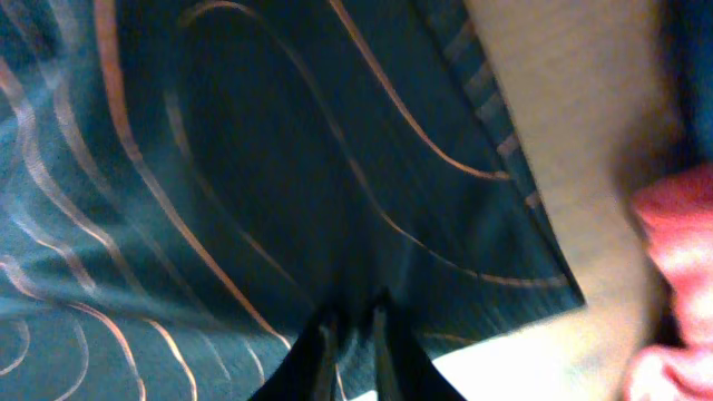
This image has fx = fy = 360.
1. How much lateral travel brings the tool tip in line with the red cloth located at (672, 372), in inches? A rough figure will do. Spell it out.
right by three inches
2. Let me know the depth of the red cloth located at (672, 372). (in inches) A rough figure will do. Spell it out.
four inches
